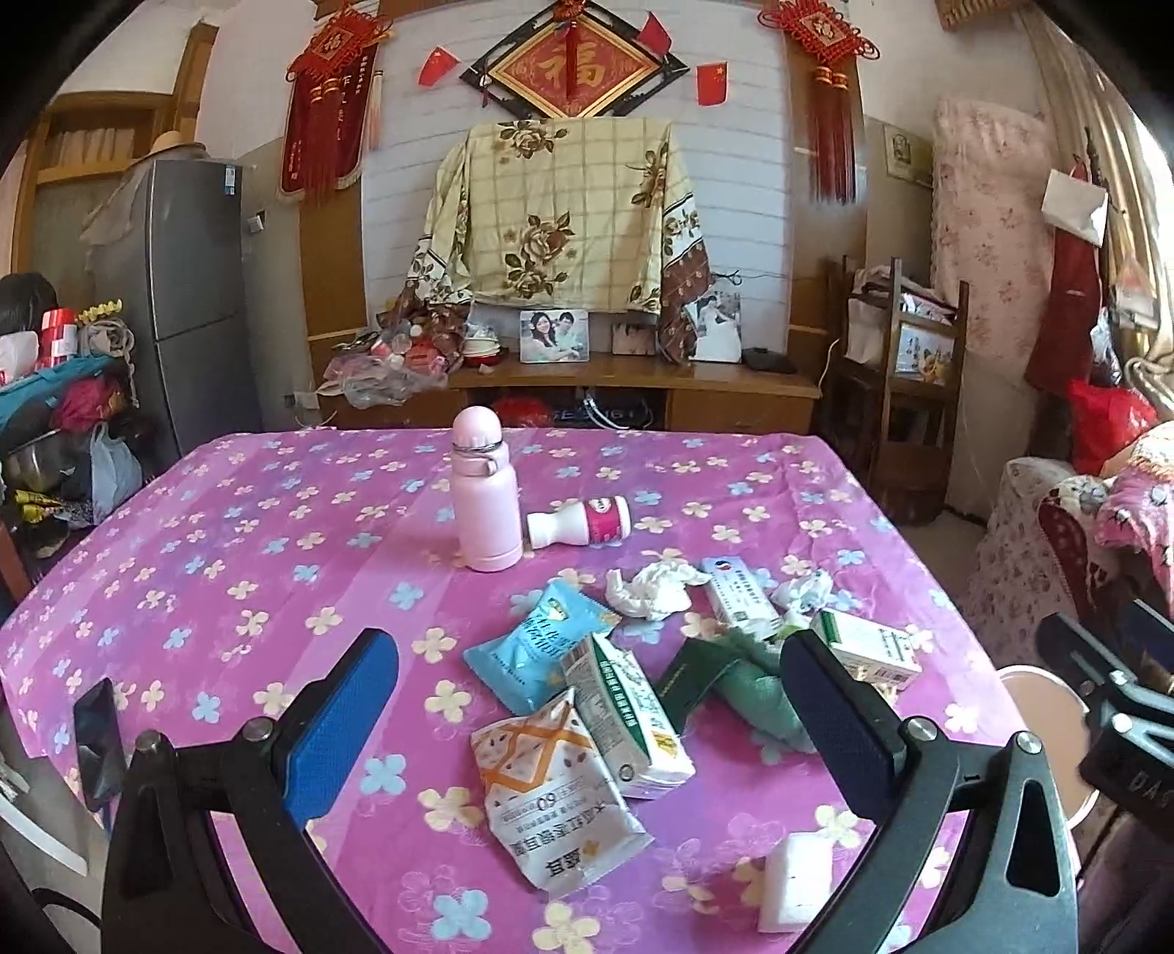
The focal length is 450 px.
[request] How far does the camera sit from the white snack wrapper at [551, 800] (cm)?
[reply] 22 cm
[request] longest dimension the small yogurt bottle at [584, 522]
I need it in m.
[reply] 0.11 m
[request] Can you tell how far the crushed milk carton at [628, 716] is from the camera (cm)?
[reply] 25 cm
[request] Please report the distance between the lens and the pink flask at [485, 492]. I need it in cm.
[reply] 42 cm
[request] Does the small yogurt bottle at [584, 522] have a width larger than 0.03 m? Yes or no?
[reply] yes
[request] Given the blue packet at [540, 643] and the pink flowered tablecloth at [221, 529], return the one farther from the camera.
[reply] the pink flowered tablecloth
